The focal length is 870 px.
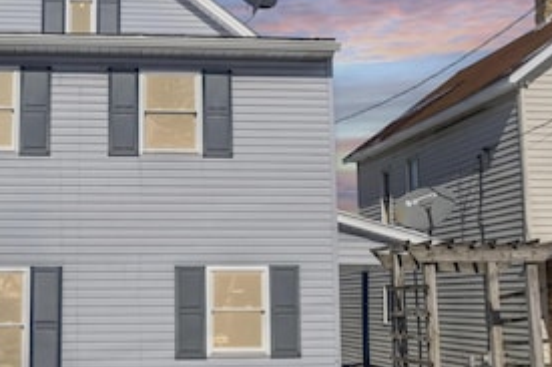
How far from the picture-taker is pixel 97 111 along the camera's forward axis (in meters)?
12.6

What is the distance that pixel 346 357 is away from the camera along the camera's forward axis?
24.8m

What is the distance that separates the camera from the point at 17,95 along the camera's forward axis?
12392 millimetres

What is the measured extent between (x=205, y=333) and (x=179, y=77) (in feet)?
12.5

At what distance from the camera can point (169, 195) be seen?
12.6 m

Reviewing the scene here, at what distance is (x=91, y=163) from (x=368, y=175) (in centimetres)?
1433

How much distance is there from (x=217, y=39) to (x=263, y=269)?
3459 mm

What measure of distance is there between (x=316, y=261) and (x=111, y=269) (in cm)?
301

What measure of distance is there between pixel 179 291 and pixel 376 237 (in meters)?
4.00

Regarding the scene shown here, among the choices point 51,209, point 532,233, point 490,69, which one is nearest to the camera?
point 51,209

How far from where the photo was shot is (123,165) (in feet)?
41.2

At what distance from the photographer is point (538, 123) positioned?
1706 centimetres

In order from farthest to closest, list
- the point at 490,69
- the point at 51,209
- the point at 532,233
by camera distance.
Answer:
the point at 490,69
the point at 532,233
the point at 51,209

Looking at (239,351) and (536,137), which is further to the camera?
(536,137)

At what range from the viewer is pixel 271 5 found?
15.1 metres

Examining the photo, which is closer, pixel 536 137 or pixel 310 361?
pixel 310 361

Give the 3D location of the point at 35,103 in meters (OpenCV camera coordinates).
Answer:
(-3.53, -1.18, 12.40)

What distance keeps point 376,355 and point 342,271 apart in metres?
2.48

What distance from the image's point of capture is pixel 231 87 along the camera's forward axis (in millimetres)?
13116

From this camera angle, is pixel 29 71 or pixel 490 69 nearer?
pixel 29 71

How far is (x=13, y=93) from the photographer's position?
1239 cm

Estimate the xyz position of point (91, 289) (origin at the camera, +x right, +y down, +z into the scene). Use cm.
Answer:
(-263, 152, 1218)

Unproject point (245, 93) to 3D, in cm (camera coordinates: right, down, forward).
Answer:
(-47, -137, 1317)
